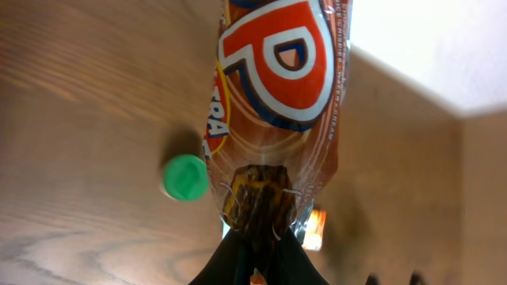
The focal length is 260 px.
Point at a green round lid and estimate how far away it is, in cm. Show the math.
Location: (185, 175)
Opposite edges: (185, 154), (185, 200)
Apparent size = 200 - 154 = 46 px
Physical size: about 6.6 cm
Distance = focal length * physical size / apparent size = 260 * 6.6 / 46 = 37.3 cm
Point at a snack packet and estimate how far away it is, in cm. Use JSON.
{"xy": [270, 142], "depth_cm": 7.7}
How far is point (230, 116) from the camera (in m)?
0.082
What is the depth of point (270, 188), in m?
0.076
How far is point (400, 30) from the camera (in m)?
0.580
